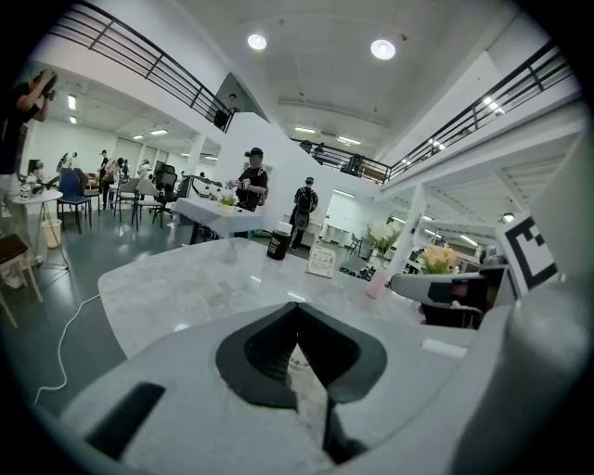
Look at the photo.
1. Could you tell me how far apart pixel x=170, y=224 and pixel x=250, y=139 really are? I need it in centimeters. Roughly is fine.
319
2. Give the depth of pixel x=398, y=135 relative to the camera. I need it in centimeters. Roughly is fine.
398
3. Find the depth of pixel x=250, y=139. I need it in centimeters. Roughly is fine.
364
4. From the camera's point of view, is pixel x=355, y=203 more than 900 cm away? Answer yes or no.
no
